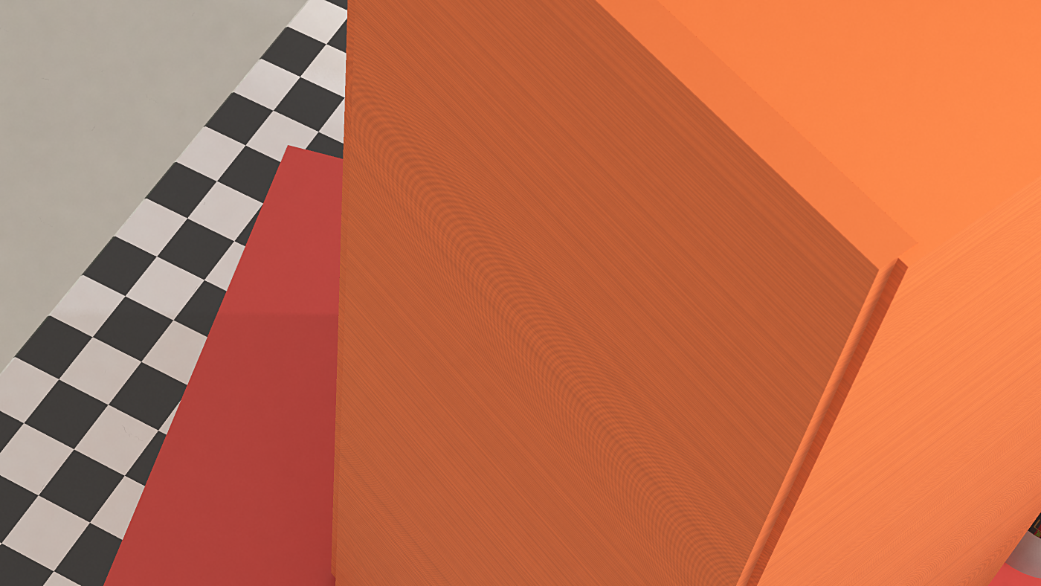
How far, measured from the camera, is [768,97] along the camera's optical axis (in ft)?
1.551

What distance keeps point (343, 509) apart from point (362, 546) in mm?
21

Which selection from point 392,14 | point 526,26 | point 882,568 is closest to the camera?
point 526,26

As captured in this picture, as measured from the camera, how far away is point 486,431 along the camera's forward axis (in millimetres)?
695

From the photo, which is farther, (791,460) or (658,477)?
(658,477)

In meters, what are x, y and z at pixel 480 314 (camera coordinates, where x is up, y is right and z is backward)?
(-0.008, -0.014, -0.646)

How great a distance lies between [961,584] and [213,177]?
1.700 ft

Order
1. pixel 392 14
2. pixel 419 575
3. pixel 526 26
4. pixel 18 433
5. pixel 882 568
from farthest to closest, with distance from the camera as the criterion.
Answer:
1. pixel 18 433
2. pixel 419 575
3. pixel 882 568
4. pixel 392 14
5. pixel 526 26

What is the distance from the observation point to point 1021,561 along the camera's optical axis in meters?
1.031

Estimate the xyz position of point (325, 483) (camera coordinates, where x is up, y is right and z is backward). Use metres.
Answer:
(-0.107, -0.110, -1.027)

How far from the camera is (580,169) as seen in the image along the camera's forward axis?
0.537 m

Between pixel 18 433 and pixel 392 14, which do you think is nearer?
pixel 392 14

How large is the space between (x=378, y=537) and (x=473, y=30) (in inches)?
14.90

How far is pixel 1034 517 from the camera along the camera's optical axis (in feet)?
3.044

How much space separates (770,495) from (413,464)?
0.265 metres

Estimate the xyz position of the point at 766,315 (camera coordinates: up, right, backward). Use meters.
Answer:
(-0.006, 0.067, -0.496)

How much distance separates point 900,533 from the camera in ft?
2.303

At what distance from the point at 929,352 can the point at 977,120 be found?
79 millimetres

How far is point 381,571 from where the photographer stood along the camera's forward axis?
2.923 ft

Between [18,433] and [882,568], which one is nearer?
[882,568]

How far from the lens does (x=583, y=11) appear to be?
493mm

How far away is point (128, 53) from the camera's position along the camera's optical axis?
6.955ft

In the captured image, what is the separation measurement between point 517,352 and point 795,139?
0.640 ft
